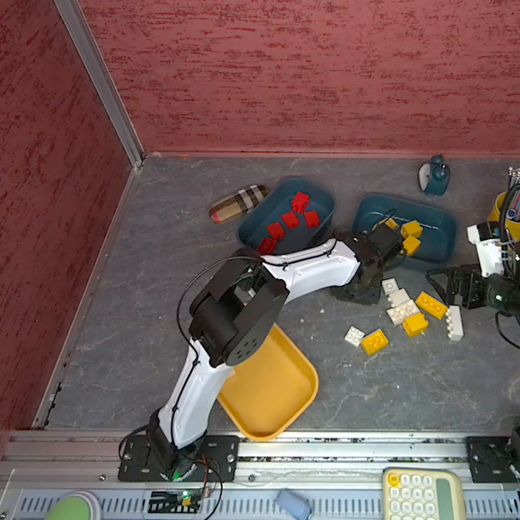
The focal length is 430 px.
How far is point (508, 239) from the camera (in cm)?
71.1
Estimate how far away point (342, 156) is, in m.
1.270
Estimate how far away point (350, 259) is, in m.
0.672
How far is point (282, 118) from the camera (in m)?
1.184
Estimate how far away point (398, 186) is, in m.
1.183
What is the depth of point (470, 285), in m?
0.711
